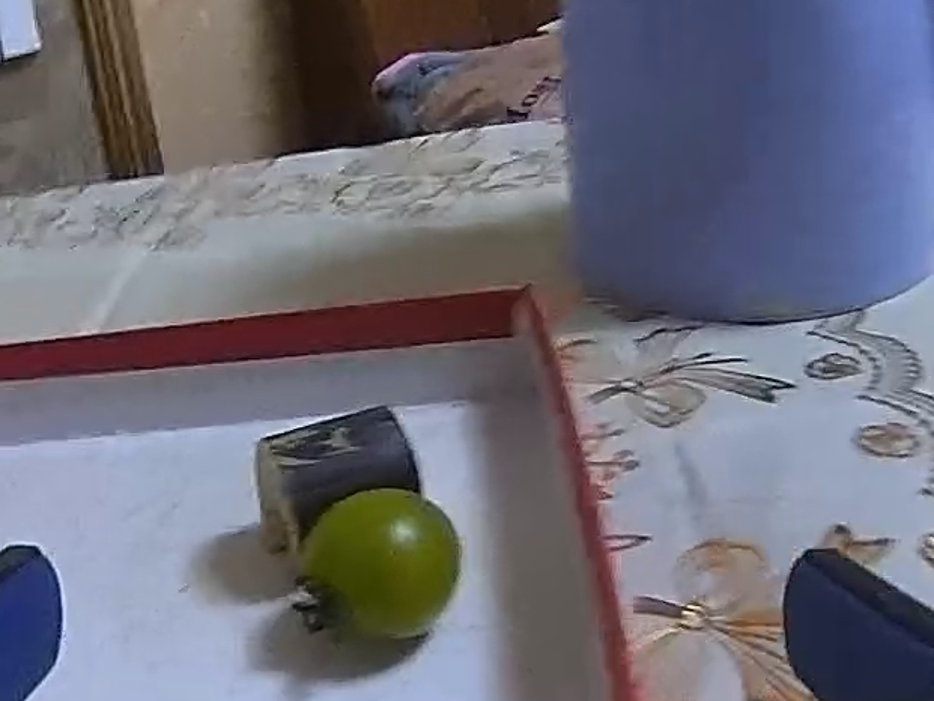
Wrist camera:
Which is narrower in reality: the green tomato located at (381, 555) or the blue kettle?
The green tomato
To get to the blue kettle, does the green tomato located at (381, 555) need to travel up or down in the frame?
Up
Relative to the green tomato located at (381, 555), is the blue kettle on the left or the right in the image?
Right
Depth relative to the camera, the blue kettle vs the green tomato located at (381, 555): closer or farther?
Farther
